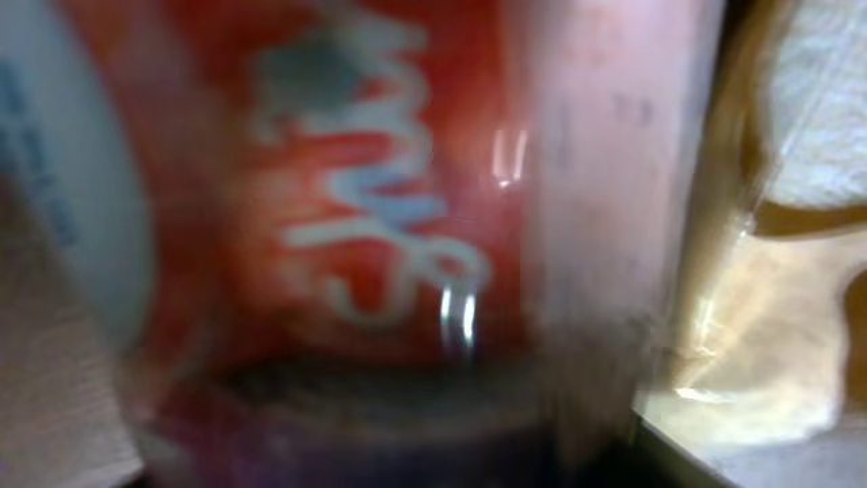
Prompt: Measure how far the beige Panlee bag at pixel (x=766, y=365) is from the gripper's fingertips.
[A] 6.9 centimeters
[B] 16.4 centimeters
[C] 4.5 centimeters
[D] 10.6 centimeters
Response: [A] 6.9 centimeters

